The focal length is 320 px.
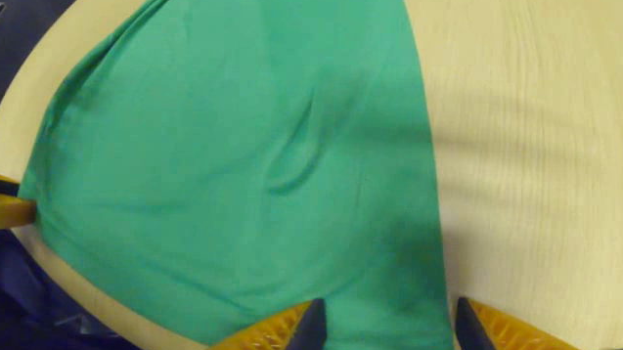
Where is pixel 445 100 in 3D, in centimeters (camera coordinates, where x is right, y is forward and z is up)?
(7.5, 16.3, 5.0)

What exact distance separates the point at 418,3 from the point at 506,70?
9.6 cm

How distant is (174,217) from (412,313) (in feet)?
0.47

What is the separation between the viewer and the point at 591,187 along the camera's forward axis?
0.12m

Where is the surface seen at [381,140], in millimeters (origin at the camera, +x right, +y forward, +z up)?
(37, 162, 21)

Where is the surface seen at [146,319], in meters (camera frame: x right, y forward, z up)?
(-0.112, 0.159, -0.100)

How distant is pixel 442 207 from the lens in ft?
0.47

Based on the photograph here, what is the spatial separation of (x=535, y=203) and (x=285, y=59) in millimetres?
183

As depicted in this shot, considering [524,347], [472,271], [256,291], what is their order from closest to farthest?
1. [524,347]
2. [472,271]
3. [256,291]

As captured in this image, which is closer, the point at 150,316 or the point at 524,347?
the point at 524,347

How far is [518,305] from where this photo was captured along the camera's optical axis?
11.5 cm

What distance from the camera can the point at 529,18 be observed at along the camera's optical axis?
0.17m

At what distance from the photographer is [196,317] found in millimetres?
152

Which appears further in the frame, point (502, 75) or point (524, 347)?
point (502, 75)

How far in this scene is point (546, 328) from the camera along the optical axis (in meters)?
0.11

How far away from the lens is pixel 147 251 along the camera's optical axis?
0.17 meters

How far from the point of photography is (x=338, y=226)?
151mm

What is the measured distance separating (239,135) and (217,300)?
0.11 metres

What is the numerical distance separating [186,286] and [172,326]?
0.106 ft

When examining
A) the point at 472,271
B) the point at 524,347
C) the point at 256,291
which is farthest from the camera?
the point at 256,291

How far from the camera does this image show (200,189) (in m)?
0.18

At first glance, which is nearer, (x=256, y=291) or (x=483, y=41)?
(x=256, y=291)

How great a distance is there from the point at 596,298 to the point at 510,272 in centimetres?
6.0
